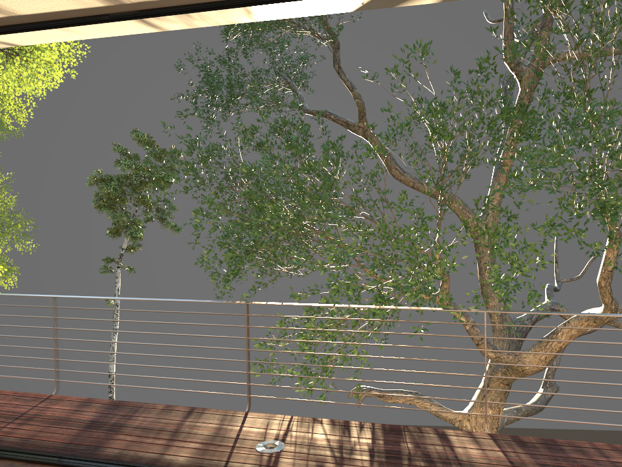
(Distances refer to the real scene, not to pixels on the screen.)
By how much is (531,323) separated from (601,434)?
1537cm

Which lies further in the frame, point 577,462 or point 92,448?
point 92,448

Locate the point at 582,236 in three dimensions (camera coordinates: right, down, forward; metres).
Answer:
(3.16, 0.04, 6.51)

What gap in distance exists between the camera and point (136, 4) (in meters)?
2.94

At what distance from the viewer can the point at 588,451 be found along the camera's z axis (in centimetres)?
324

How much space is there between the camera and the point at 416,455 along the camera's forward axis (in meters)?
3.30

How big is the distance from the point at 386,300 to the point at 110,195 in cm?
1898

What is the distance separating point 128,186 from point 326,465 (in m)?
20.5

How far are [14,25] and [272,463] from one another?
2.85 metres

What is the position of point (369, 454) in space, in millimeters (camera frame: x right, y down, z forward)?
(339, 1278, 3344)

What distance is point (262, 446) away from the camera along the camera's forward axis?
351cm

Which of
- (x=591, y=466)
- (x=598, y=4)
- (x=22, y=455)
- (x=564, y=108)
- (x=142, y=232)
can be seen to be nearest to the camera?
(x=591, y=466)

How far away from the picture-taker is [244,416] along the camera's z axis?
403cm

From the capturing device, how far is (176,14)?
3.10 m

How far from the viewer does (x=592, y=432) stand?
2338 centimetres

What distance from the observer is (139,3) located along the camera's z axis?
291cm

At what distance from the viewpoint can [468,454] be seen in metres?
3.27

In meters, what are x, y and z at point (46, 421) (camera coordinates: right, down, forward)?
(-1.80, 1.28, 4.10)

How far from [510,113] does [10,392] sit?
18.8ft

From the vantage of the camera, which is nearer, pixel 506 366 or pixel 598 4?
pixel 598 4

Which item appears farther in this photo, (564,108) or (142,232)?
(142,232)

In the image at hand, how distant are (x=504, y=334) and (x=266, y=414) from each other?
8240 mm

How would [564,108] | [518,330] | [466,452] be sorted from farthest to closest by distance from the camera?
[518,330] > [564,108] > [466,452]
